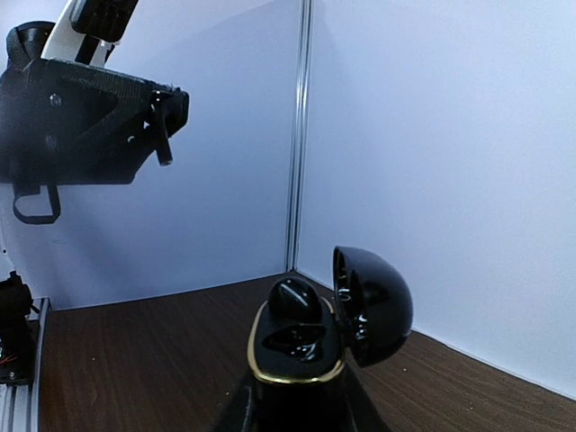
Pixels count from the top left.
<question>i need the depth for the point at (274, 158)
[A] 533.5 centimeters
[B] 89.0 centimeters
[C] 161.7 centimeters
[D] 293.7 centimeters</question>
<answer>[B]</answer>
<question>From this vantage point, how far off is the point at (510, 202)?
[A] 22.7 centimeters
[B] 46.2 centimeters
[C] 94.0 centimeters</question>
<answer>[B]</answer>
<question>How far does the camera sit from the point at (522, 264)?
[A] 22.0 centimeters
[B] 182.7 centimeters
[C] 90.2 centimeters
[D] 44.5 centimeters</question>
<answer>[D]</answer>
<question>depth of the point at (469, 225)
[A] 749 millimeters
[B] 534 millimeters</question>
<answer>[B]</answer>
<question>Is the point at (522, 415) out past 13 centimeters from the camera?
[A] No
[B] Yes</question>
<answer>[B]</answer>
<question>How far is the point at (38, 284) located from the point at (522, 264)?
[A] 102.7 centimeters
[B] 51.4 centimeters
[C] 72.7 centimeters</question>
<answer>[A]</answer>
